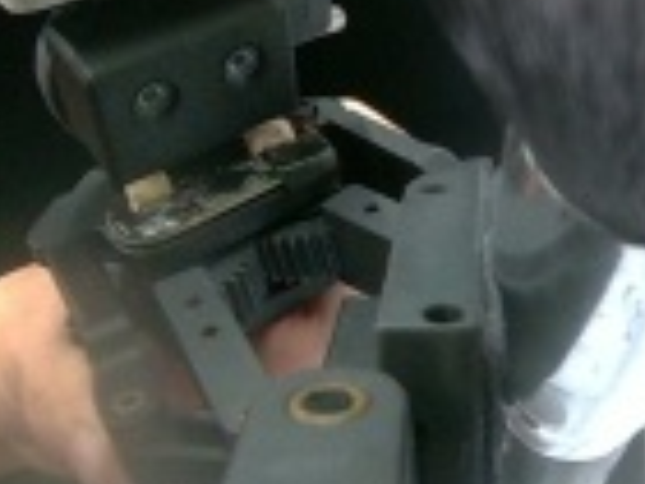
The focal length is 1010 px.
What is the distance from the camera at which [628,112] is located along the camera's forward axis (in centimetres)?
6.0

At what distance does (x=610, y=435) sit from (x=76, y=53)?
0.139 m

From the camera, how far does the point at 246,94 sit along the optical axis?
21.9 centimetres

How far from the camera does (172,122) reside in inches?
8.41

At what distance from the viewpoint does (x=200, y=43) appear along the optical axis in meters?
0.207

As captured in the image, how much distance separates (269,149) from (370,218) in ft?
0.102

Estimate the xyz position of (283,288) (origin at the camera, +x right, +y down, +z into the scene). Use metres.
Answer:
(-0.007, 0.010, 0.220)

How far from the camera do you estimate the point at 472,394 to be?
78mm

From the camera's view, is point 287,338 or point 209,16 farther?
point 287,338

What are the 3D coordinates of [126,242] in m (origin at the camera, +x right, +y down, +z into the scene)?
(-0.037, 0.000, 0.206)

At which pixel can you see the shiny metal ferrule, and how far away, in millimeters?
(587,366), 86 millimeters

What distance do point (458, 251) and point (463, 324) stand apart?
14 mm

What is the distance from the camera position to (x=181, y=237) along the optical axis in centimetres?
20.7

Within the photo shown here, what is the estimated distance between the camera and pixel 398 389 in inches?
2.96

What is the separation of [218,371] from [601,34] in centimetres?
12.9

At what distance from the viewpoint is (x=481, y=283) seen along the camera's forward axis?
8.5 cm
